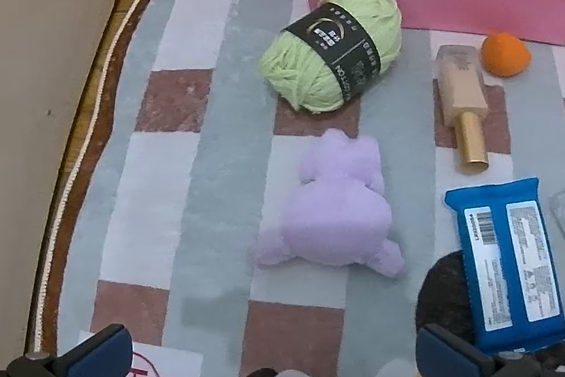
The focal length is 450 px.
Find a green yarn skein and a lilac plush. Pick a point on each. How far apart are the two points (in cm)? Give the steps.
Green yarn skein: at (289, 63), depth ≈ 30.5 cm
Lilac plush: at (335, 222), depth ≈ 29.4 cm
Difference across the image ≈ 11.8 cm
Depth difference = 30.5 - 29.4 = 1.1 cm
Straight-line distance = √(difference across the image² + depth difference²) = √(11.8² + 1.1²) = 11.9 cm
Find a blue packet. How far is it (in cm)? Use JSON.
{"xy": [507, 254], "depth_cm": 28.7}
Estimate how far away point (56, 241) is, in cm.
36.0
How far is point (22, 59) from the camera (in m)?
0.310
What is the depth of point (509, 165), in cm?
32.2
